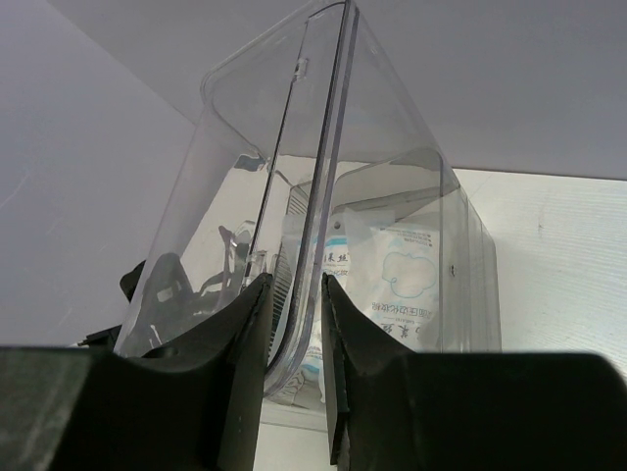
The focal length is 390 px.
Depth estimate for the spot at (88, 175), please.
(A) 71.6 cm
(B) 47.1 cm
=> A
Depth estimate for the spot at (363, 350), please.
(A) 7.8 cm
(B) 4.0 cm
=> A
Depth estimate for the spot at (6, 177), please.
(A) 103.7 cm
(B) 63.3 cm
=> B
